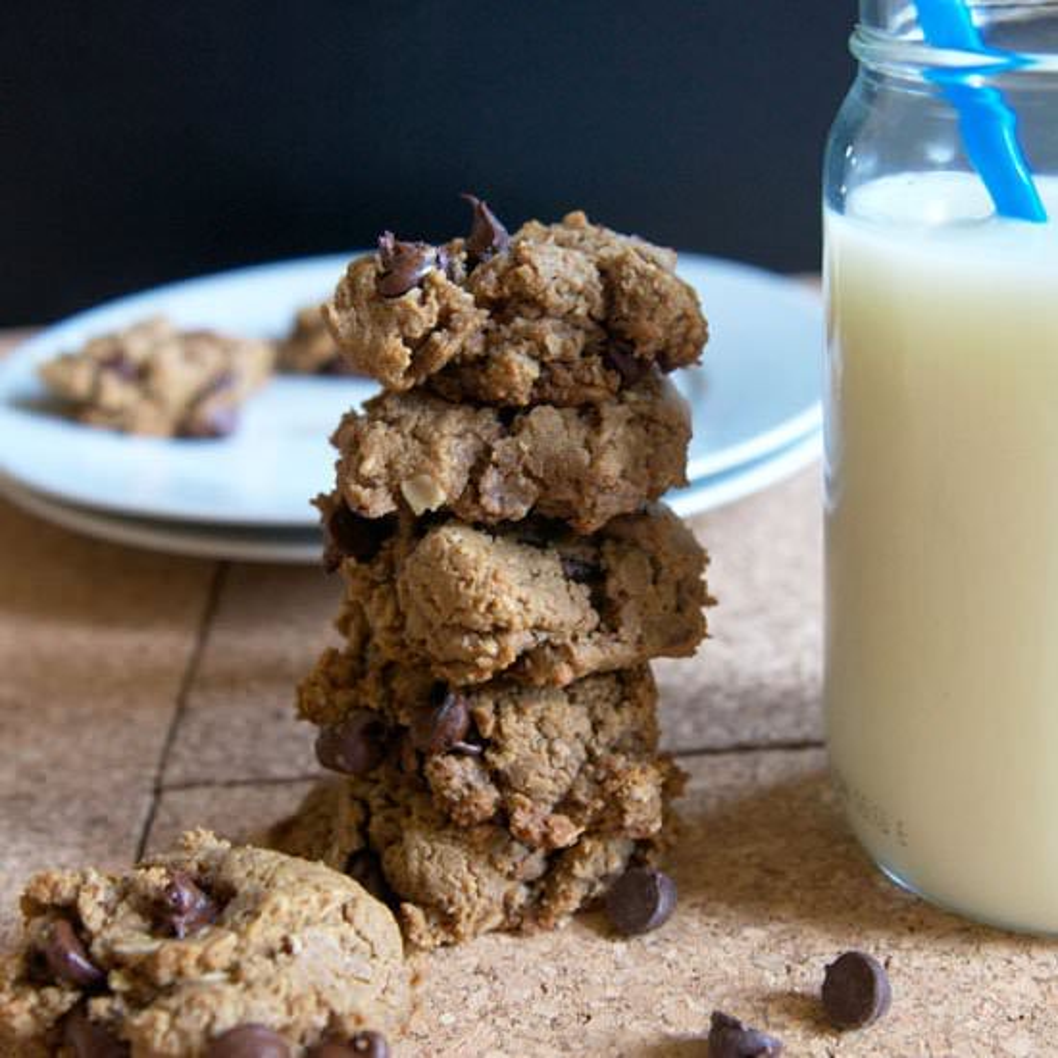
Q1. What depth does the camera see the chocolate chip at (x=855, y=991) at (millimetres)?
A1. 357 millimetres, roughly.

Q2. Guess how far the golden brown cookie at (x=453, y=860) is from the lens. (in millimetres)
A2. 375 millimetres.

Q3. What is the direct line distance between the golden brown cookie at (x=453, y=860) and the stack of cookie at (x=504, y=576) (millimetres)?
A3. I'd say 46 millimetres.

